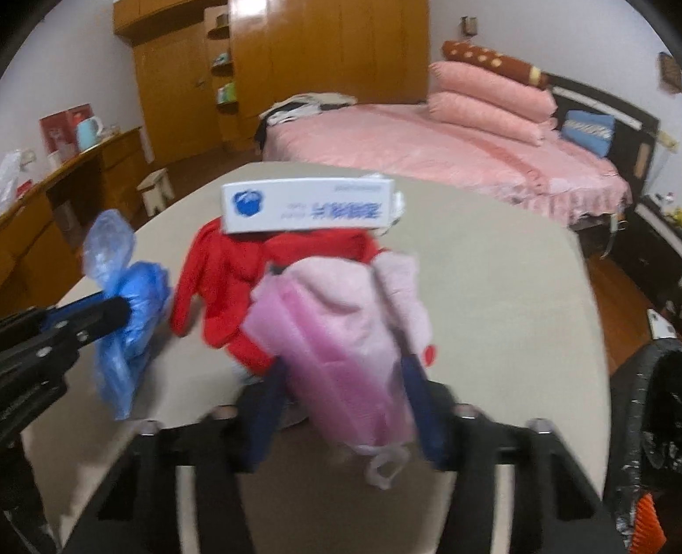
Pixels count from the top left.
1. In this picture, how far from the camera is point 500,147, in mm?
around 809 millimetres
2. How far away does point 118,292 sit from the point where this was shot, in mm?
around 115 millimetres
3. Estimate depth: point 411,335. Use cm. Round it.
around 12 centimetres
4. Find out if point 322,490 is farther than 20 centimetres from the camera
no
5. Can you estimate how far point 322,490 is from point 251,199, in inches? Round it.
around 6 inches
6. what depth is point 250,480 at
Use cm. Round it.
around 10 centimetres
